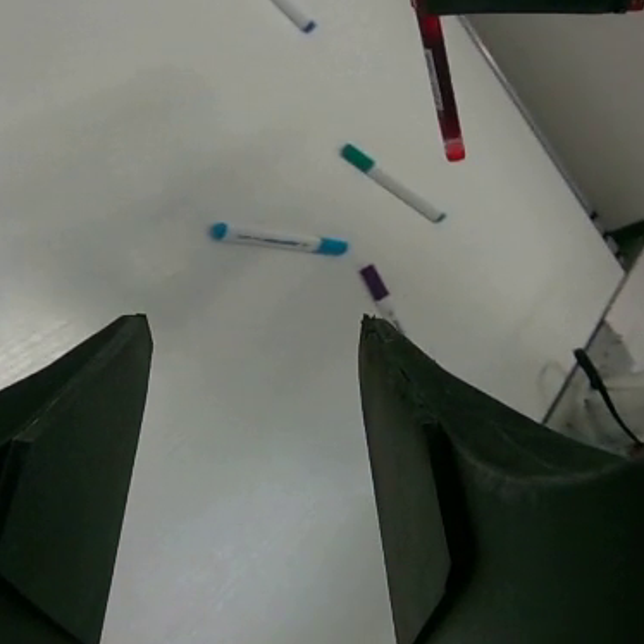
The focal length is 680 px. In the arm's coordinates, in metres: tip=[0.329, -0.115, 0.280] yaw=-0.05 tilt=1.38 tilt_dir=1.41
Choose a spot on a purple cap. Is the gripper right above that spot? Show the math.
Purple cap: at (369, 274)
Where the gripper would land: (1, 490)
Gap right in the picture ≈ 0.262 m
Gap up in the picture ≈ 0.189 m
Picture right, in the arm's axes = (cos(yaw), sin(yaw)) = (cos(-0.05), sin(-0.05)) = (0.999, -0.050)
Picture up, in the arm's axes = (-sin(yaw), cos(yaw)) = (0.050, 0.999)
Move = gap right * picture right + gap up * picture up = 0.262 * (0.999, -0.050) + 0.189 * (0.050, 0.999) = (0.271, 0.176) m
Target = tip + move = (0.329, -0.115) + (0.271, 0.176) = (0.600, 0.061) m
Length of the move = sqrt(0.271^2 + 0.176^2) = 0.323 m
Lined up (within 0.02 m)? 0.323 >= 0.02, so no
